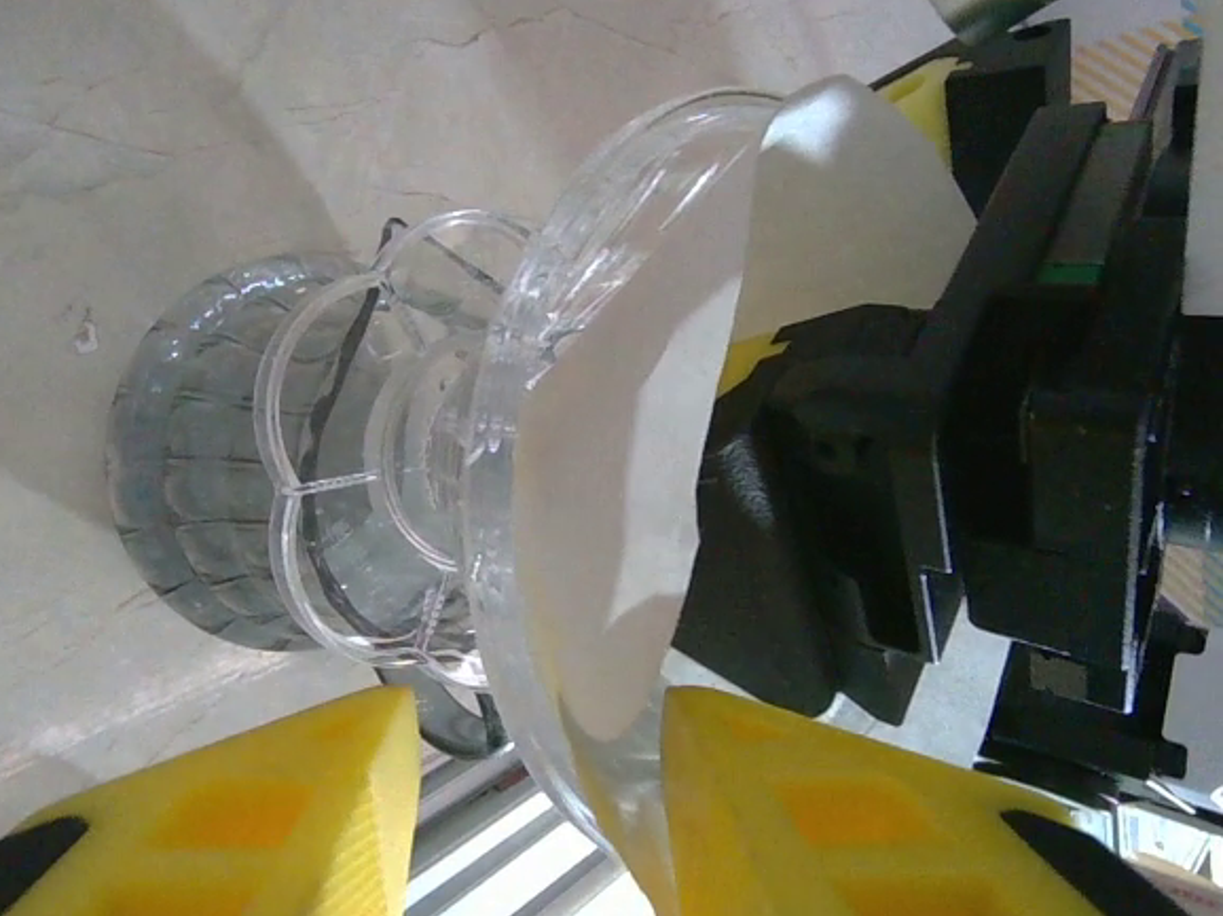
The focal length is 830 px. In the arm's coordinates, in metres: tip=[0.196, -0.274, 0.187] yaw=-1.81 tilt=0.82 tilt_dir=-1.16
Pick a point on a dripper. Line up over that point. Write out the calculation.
Dripper: pixel (568, 265)
Going straight down, the gripper lands at: (540, 729)
Gap right in the picture ≈ 0.001 m
Gap up in the picture ≈ 0.052 m
Picture right, in the arm's axes = (cos(yaw), sin(yaw)) = (cos(-1.81), sin(-1.81)) = (-0.237, -0.972)
Picture up, in the arm's axes = (-sin(yaw), cos(yaw)) = (0.972, -0.237)
Move = gap right × picture right + gap up × picture up = 0.001 × (-0.237, -0.972) + 0.052 × (0.972, -0.237) = (0.050, -0.013) m
Goal = tip + move = (0.196, -0.274) + (0.050, -0.013) = (0.246, -0.287) m
Distance to move = √(0.050² + (-0.013)²) = 0.052 m
Lined up to begin with (within 0.02 m)? 0.052 ≥ 0.02, so no
